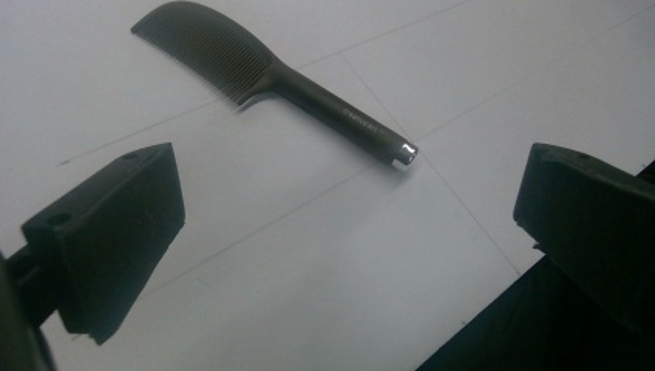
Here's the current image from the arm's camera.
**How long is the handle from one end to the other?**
10.6 centimeters

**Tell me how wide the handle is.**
1.8 centimeters

